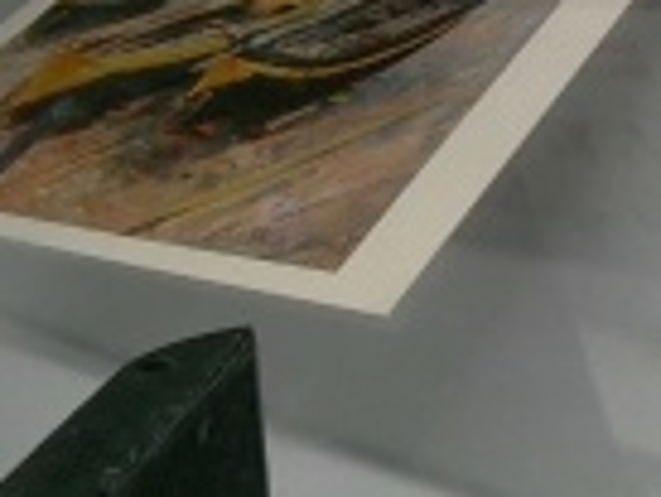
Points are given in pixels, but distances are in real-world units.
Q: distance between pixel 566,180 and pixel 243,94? That's roughly 60 mm.
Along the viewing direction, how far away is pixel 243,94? Around 186 mm.
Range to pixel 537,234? I'd say 191 mm.
